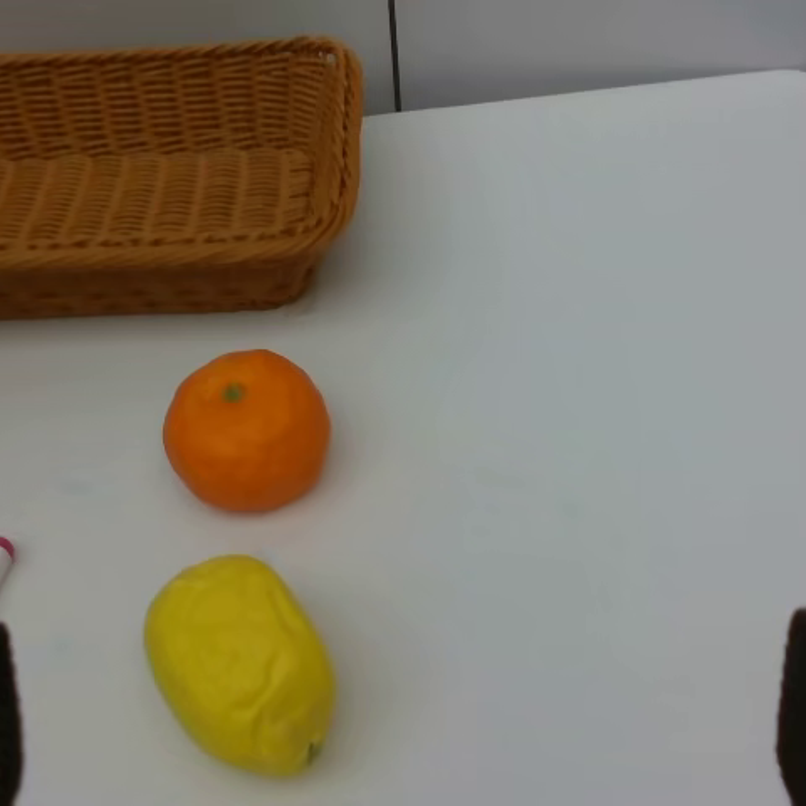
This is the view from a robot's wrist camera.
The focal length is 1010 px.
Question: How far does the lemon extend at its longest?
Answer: 82 mm.

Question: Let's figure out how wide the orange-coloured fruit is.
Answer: 69 mm.

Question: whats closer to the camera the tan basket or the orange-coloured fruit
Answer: The orange-coloured fruit.

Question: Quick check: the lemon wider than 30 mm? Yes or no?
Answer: Yes.

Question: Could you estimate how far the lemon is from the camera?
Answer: 345 mm.

